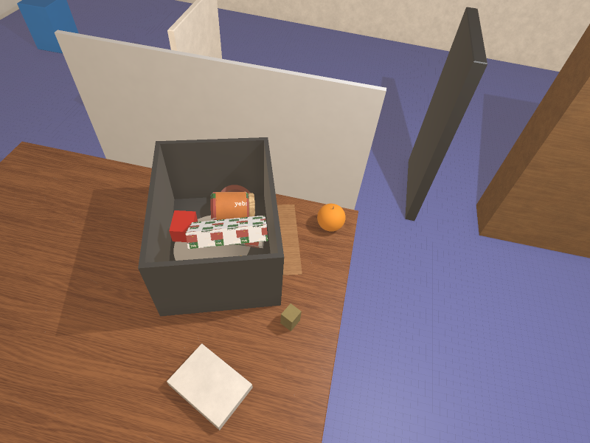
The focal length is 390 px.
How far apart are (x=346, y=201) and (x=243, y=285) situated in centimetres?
90.4

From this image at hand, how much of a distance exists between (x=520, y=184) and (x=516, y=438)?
117.6cm

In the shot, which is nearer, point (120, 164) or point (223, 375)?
point (223, 375)

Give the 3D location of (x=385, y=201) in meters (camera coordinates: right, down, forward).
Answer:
(0.570, -0.128, 2.483)

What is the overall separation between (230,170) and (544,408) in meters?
1.727

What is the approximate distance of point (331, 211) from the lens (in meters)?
1.123

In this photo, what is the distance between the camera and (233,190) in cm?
116.4

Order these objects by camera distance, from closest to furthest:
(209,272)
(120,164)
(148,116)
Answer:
(209,272)
(120,164)
(148,116)

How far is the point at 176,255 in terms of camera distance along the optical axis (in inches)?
40.21

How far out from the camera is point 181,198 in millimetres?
1215

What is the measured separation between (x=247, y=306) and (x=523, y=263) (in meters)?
1.896

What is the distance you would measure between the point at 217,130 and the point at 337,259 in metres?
0.782

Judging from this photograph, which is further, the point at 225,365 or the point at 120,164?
the point at 120,164

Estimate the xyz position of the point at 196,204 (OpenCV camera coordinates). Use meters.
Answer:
(-0.301, -0.051, 1.204)

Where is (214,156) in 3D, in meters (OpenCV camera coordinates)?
(-0.224, -0.183, 1.102)

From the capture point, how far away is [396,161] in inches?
107.45

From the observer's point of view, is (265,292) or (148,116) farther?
(148,116)

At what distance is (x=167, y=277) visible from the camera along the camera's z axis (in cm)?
84.2

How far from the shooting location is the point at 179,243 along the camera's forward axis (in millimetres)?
1048

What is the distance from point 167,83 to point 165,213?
0.635m

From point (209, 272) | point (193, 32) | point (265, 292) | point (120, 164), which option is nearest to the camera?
point (209, 272)

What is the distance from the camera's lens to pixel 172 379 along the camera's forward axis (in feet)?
2.806

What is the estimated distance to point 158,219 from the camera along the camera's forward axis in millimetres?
973
